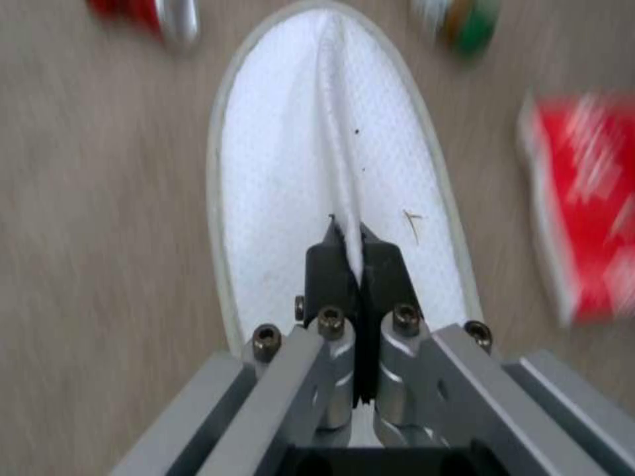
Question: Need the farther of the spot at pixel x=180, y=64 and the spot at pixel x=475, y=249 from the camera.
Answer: spot at pixel x=180, y=64

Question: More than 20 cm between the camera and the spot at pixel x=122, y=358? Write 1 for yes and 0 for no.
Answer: 1

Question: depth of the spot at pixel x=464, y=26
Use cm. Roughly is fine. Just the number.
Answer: 33

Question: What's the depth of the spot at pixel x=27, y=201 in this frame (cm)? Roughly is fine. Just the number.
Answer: 29

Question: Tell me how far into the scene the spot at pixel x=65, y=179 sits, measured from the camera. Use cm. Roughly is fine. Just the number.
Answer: 30

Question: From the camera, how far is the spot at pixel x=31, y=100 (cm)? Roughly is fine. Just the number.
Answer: 34

